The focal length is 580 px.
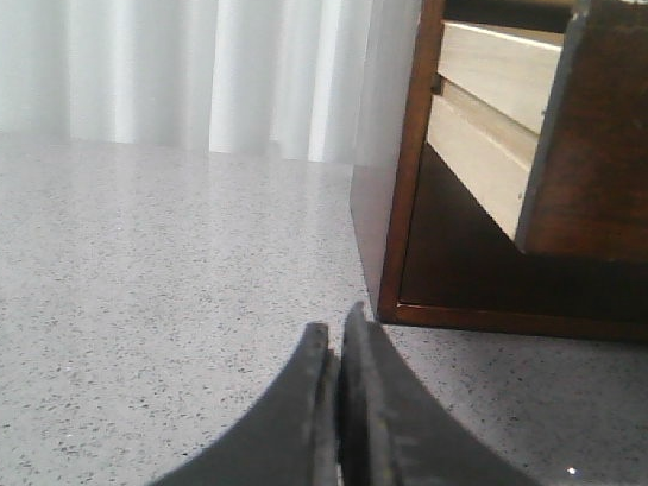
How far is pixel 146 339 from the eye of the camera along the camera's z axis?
31.9 centimetres

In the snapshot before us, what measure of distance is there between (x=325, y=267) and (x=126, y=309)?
0.145 m

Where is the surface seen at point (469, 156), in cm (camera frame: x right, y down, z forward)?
(6.1, -3.6, 24.2)

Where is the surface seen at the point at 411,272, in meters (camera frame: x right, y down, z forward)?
(0.053, 0.018, 0.346)

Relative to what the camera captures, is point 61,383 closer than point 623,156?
No

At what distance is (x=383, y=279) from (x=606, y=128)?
0.195 meters

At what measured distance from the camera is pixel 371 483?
0.255ft

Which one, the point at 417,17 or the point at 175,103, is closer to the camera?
the point at 417,17

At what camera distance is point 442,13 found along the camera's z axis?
29.8 centimetres

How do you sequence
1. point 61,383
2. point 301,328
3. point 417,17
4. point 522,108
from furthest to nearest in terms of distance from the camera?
point 301,328
point 417,17
point 61,383
point 522,108

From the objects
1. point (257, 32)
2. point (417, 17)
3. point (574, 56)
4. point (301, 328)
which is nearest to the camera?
point (574, 56)

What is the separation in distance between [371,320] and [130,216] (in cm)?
24.7

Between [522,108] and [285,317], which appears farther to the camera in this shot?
[285,317]

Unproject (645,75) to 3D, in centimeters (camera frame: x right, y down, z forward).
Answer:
(8.9, -4.7, 16.0)

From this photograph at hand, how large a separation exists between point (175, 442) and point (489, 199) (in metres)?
0.160

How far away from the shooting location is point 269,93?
0.738 metres

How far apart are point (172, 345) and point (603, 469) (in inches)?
8.46

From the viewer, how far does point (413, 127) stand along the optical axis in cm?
31.6

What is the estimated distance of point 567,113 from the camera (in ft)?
0.539

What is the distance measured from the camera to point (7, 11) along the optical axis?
70.0cm

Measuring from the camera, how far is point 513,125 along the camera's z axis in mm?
209

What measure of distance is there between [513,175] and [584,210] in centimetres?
2.7

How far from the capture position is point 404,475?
6.6 centimetres
